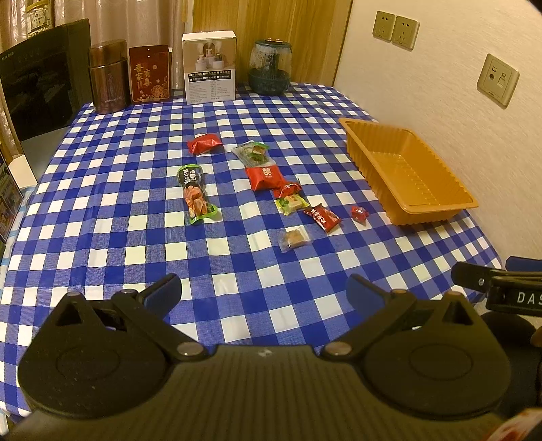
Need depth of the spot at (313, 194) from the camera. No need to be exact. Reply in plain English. In this image, the depth of the spot at (313, 194) is roughly 407 millimeters.
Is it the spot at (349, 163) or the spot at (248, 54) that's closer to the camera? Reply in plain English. Between the spot at (349, 163) and the spot at (248, 54), the lens is nearest to the spot at (349, 163).
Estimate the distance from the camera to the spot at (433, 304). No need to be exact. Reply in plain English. From the lens, the spot at (433, 304) is about 76 millimeters away.
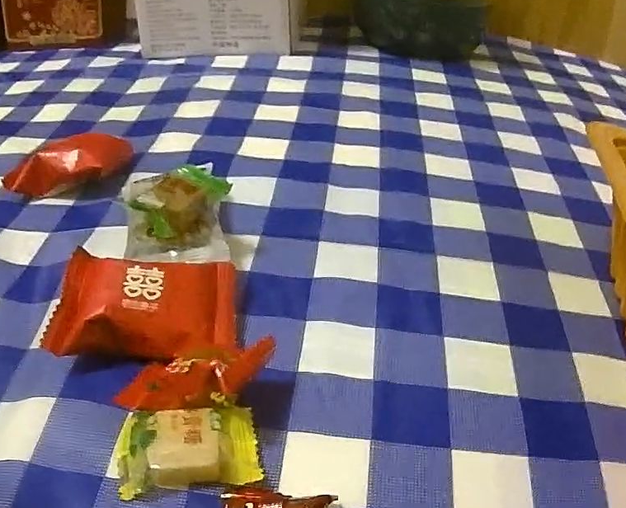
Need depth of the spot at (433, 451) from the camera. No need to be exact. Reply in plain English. In this image, the depth of the spot at (433, 451) is roughly 193 millimeters.
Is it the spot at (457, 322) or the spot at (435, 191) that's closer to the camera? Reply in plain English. Between the spot at (457, 322) and the spot at (435, 191), the lens is nearest to the spot at (457, 322).
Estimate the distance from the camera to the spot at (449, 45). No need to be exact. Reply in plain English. From the lens, the spot at (449, 45) is about 524 millimeters away.
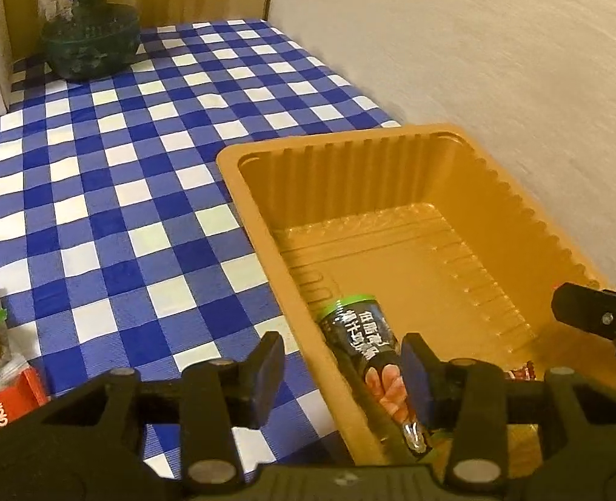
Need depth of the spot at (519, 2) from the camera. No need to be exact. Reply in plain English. In this image, the depth of the spot at (519, 2) is roughly 306 millimeters.
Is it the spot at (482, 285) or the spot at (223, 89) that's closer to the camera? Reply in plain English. Between the spot at (482, 285) and the spot at (223, 89), the lens is nearest to the spot at (482, 285).
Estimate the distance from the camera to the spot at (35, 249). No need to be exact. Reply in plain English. From the lens, the spot at (35, 249) is about 296 millimeters away.
